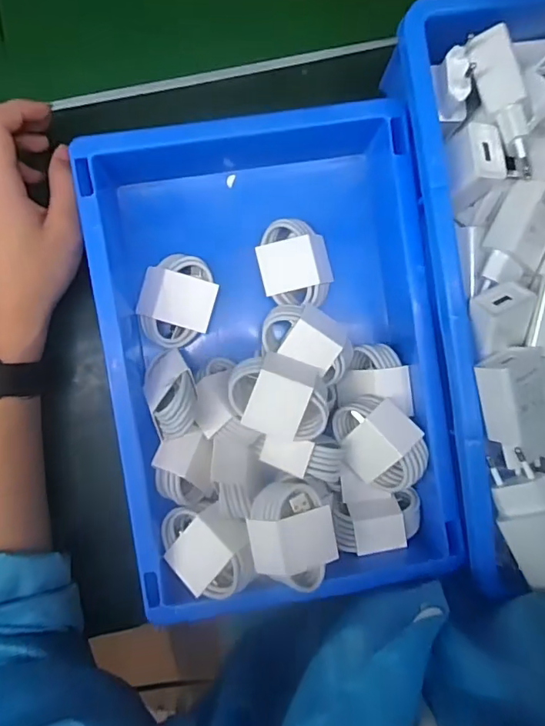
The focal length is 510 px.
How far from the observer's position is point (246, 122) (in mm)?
332

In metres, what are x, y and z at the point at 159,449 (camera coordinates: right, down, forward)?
(-0.074, 0.057, 0.333)

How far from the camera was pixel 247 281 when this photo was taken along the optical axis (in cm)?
38.8

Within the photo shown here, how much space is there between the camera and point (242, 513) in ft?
1.058

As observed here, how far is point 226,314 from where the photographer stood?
389mm

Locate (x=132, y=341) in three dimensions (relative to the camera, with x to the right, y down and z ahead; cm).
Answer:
(-9.9, -1.5, 36.0)

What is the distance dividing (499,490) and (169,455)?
205 millimetres

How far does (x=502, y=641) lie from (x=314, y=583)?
0.107 m

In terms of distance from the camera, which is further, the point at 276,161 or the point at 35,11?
the point at 35,11

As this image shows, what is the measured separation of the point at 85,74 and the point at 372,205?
0.297 m

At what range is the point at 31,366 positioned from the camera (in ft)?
1.154

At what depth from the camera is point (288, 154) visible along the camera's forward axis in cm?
36.2

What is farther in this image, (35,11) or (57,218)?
(35,11)

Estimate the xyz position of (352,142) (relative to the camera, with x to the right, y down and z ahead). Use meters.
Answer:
(0.056, -0.155, 0.354)

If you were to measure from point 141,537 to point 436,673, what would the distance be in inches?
7.24

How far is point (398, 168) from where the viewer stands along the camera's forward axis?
319 millimetres

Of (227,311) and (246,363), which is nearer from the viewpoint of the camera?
(246,363)

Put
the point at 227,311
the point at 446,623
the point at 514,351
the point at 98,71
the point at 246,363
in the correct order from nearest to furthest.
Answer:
the point at 446,623
the point at 514,351
the point at 246,363
the point at 227,311
the point at 98,71

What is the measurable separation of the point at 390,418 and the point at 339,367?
0.157ft

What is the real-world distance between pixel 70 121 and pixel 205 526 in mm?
302

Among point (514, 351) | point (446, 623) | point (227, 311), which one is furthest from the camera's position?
point (227, 311)

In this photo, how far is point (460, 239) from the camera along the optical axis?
0.324 metres

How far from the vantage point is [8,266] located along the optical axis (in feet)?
1.046
